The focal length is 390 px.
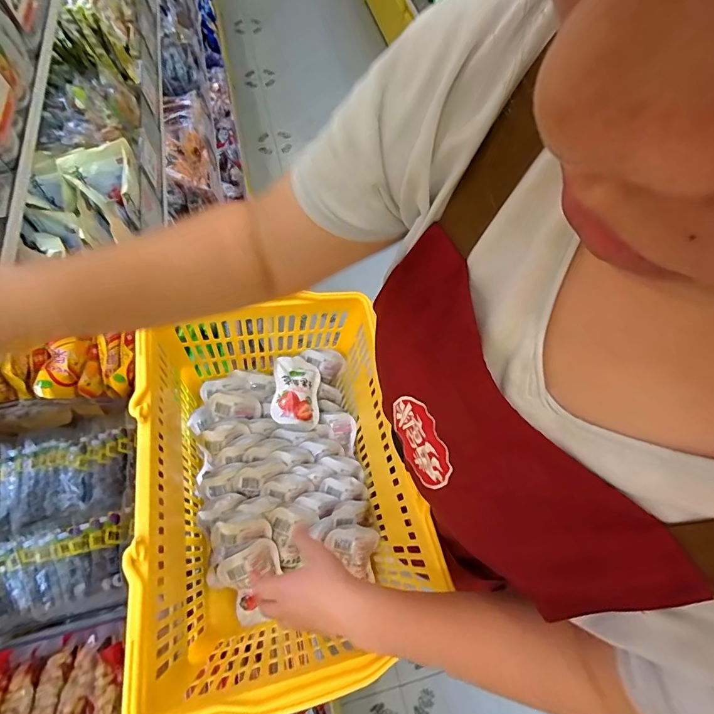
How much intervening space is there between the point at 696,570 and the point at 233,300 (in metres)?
0.35

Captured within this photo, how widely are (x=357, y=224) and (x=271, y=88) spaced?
2404mm

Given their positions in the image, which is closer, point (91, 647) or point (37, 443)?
point (91, 647)

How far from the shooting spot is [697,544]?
0.17 metres

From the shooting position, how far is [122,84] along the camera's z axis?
0.71 m

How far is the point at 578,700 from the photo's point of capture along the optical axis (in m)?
0.29

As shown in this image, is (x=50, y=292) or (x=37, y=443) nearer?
(x=50, y=292)

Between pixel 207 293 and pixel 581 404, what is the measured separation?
28.6 centimetres

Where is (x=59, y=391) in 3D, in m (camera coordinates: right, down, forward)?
(-0.338, 0.040, 0.442)

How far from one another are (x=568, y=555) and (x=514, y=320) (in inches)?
5.46

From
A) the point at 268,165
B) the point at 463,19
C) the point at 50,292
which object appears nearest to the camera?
the point at 463,19

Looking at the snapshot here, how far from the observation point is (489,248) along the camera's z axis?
221 mm

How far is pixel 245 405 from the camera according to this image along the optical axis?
609 millimetres

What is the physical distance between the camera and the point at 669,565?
18.1 centimetres

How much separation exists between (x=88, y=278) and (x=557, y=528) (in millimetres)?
340

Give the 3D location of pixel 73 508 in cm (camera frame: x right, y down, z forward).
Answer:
(-32.4, 17.3, 44.4)

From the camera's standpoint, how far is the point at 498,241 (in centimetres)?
21.5

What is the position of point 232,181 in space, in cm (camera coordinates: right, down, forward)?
(-40.9, -57.7, 127.6)

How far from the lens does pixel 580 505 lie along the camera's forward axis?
209mm

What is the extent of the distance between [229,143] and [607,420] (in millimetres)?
1552

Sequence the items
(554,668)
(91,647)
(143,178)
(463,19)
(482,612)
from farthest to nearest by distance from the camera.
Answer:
1. (143,178)
2. (91,647)
3. (482,612)
4. (554,668)
5. (463,19)

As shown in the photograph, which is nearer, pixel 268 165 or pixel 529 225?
pixel 529 225

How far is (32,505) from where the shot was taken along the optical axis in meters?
0.44
